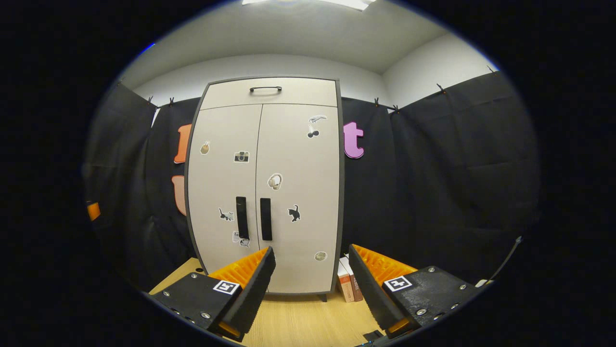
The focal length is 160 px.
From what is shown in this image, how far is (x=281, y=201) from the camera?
489mm

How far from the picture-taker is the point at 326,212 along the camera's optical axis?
0.495m

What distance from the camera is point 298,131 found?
0.498 metres

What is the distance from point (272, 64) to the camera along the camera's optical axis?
148.6 cm

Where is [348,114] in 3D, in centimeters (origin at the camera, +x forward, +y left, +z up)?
(111.2, -32.2, 57.2)

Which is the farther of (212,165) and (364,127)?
(364,127)

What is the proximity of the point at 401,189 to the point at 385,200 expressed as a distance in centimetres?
17.2

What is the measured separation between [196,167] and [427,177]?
1299 mm

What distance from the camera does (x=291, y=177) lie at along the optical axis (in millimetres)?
492

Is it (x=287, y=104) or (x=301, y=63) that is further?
(x=301, y=63)

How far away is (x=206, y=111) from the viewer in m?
0.465

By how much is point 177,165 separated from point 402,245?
6.095 ft

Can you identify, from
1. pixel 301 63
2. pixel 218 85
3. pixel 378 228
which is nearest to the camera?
pixel 218 85

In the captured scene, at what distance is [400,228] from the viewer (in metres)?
1.014

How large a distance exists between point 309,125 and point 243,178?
0.307 m

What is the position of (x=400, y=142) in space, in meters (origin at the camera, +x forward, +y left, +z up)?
(1.096, -0.773, 0.332)

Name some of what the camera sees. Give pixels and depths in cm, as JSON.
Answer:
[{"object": "shoe cabinet", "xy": [264, 183], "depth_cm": 49.5}]

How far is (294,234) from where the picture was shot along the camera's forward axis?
48.4cm
